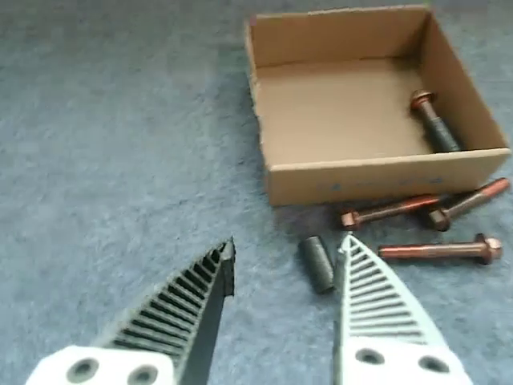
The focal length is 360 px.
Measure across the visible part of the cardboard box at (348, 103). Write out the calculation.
Real size ≈ 15.8 cm
Endpoints: (255, 111), (477, 94)
Apparent size = √((477 - 255)² + (111 - 94)²) = 223 px
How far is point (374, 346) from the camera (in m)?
0.077
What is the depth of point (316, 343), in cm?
22.1
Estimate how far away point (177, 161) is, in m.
0.294
